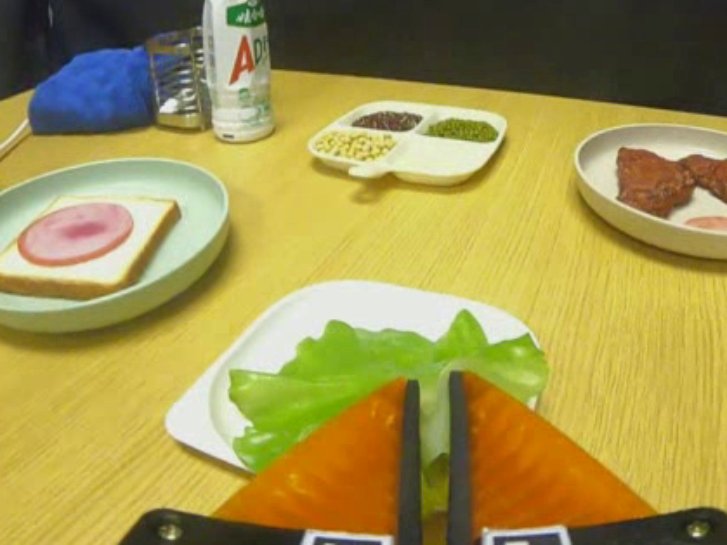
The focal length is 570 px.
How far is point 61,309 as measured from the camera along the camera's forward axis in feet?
0.903

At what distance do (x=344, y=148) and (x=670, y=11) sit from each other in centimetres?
40.7

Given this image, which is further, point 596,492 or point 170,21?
point 170,21

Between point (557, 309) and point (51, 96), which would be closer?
point (557, 309)

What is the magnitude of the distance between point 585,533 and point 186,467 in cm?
18.8

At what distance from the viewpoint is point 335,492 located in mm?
102

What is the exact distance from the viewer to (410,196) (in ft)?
1.442

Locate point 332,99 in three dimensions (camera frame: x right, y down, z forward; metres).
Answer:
(-0.042, -0.238, 0.661)

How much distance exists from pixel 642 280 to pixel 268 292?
0.225 metres

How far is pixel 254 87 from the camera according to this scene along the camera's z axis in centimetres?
51.7

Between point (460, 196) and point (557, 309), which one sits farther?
point (460, 196)

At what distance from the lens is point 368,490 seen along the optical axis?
0.103m

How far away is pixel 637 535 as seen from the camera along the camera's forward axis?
7.1 cm

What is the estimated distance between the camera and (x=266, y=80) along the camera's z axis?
20.81 inches

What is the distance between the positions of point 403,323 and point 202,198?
0.199 metres

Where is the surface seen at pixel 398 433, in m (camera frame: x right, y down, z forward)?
(0.007, 0.043, 0.126)

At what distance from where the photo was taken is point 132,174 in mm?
431

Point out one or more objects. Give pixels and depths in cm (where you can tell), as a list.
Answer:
- leafy greens [354, 368]
- pale green plate [181, 261]
- white tray [285, 339]
- white bottle [236, 45]: 48.3 cm
- glass [176, 78]
- blue cloth [92, 91]: 56.0 cm
